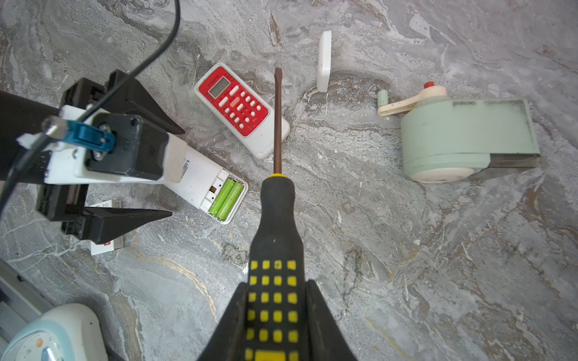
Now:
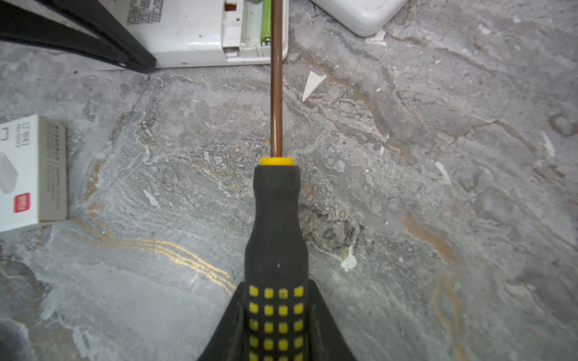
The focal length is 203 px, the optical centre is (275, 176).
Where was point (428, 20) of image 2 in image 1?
[294, 149]
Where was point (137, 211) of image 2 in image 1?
[155, 244]
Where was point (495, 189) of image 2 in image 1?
[312, 238]
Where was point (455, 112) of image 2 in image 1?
[300, 199]
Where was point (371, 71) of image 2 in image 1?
[264, 176]
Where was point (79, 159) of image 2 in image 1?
hidden
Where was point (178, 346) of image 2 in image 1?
[172, 304]
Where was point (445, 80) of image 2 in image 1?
[298, 182]
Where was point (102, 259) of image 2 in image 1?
[139, 266]
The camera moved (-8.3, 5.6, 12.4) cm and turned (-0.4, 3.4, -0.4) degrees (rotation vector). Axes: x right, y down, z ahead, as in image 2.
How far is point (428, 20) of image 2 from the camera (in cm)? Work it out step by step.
In image 1: (294, 149)
Lens distortion: small, but non-square pixels can throw off triangulation
Depth by eye ≈ 12.1 cm
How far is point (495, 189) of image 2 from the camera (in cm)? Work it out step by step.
In image 1: (312, 238)
Lens distortion: small
With the camera's turn undone = (312, 238) rotated by (0.4, -3.4, 0.4) degrees = (299, 236)
Parallax in x = 299 - 495 = -196 px
Pixels from centre = 299 - 275 = 24 px
Depth = (focal length × move right - pixels from centre × move ahead) / parallax = (203 × (-8.3) - 24 × 12.4) / (-196) = (-1684.9 - 297.6) / (-196) = -1982.5 / (-196) = 10.1 cm
